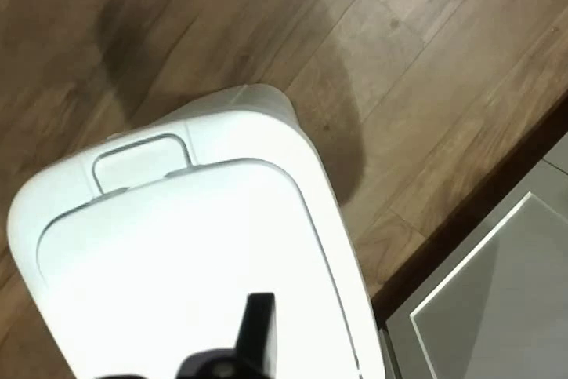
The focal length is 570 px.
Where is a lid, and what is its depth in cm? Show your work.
Location: (158, 257)
Edges: (58, 343), (329, 273)
Size in the image = √((329 - 58)² + (343 - 273)²) = 280 px
Actual size ≈ 28.6 cm
Distance = focal length · actual size / size in the image = 570 · 28.6 / 280 = 58.2 cm
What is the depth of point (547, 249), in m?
0.84
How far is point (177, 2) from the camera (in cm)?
99.4
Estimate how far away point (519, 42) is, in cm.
105.8
